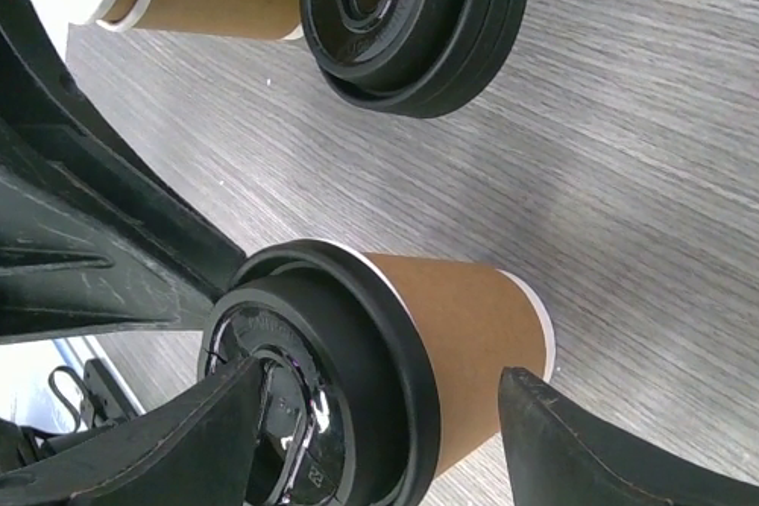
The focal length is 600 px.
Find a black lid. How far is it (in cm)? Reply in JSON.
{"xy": [410, 26], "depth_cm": 20.0}
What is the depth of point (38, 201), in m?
0.162
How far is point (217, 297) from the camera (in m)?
0.182
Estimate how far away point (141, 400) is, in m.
0.485
